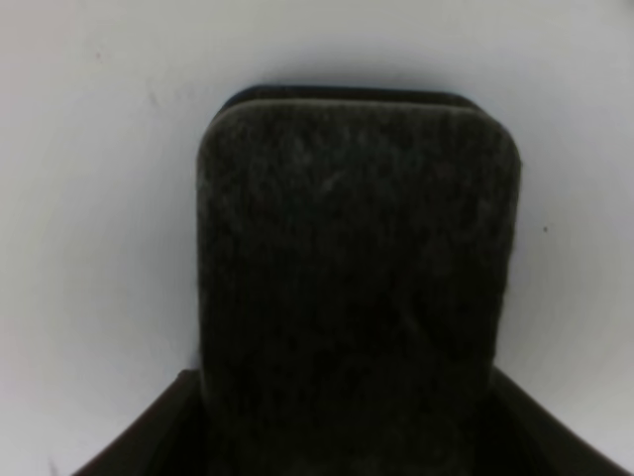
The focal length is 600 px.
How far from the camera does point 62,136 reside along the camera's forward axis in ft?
0.372

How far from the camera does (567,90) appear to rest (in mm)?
111

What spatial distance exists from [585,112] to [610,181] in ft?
0.050

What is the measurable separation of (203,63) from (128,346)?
2.44 inches

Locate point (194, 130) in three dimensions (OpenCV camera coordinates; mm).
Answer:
(-23, -20, 113)

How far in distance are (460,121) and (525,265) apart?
4.6 cm

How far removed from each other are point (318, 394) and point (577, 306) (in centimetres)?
6.2

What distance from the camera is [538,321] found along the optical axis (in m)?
0.129

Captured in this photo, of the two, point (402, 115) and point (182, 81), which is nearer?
point (402, 115)

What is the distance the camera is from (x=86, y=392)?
13.5 centimetres

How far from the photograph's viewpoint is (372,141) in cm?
8.9

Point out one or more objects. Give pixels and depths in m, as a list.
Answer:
- eraser (357, 268): 0.094 m

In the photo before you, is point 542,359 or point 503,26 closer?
point 503,26

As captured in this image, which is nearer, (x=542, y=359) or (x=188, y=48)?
(x=188, y=48)

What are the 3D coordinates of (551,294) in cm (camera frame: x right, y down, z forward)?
(4.9, 1.2, 12.6)

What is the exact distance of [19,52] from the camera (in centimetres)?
10.8

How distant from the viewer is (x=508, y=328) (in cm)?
12.9

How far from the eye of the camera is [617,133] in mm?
114
